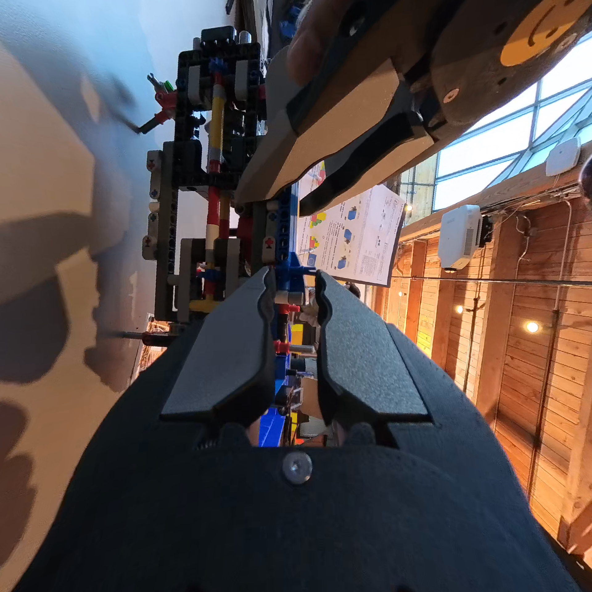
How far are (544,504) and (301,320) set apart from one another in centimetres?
319.8

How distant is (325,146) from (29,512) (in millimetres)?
227

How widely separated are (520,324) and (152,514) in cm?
410.9

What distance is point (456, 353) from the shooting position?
13.928ft

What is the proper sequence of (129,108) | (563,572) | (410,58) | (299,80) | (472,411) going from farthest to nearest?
(129,108), (299,80), (410,58), (472,411), (563,572)

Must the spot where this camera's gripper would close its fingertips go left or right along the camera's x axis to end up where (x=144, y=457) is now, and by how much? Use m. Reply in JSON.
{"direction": "left", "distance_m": 0.033}

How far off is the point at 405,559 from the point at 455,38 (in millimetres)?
138

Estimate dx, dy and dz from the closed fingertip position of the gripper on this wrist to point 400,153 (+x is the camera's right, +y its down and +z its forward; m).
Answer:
(0.059, -0.065, -0.015)

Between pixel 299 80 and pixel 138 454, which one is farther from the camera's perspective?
pixel 299 80

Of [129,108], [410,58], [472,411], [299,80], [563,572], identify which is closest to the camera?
[563,572]

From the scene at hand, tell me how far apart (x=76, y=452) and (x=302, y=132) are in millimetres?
211

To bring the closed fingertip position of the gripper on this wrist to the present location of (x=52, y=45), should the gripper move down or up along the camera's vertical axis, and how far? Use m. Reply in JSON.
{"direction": "up", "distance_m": 0.106}

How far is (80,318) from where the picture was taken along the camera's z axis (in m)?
0.14

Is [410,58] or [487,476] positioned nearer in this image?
[487,476]

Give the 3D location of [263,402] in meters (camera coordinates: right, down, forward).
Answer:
(-0.010, 0.031, 0.072)

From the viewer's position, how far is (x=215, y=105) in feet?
0.52

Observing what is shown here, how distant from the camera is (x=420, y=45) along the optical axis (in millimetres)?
84

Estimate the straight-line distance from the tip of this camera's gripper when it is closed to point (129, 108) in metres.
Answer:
0.16

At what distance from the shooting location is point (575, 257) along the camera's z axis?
2482mm

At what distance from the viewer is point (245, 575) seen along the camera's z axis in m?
0.04

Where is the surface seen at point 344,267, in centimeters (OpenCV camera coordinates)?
(13.4, -7.8, 69.0)

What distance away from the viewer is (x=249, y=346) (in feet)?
0.27

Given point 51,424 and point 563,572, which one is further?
point 51,424

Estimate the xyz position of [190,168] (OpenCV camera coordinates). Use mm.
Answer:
(-70, -84, 164)

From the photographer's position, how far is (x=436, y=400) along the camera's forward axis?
67 mm

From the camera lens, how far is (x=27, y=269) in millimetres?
114

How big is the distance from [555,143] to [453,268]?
3890 millimetres
